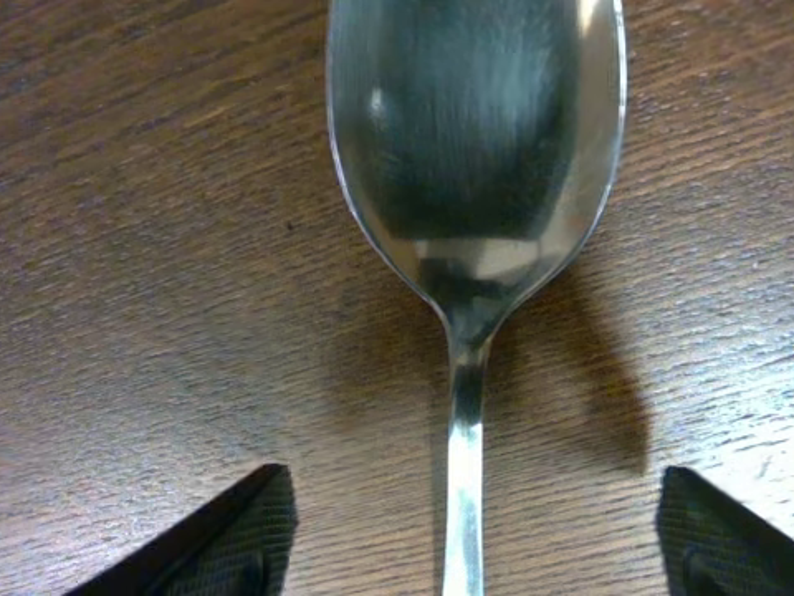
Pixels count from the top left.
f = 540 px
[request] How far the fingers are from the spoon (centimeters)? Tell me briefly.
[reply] From the end effector fingertips to the spoon it is 6.7 centimeters.
